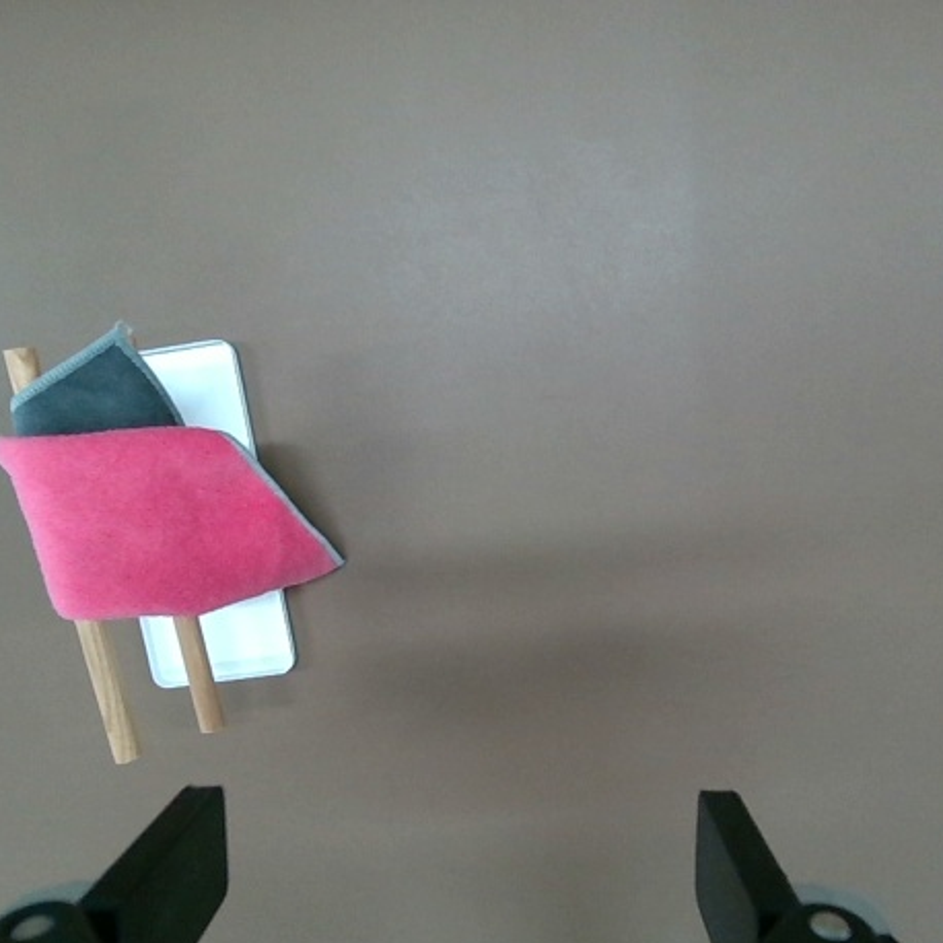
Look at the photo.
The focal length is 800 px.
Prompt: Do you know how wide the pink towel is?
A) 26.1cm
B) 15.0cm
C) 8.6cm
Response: B)

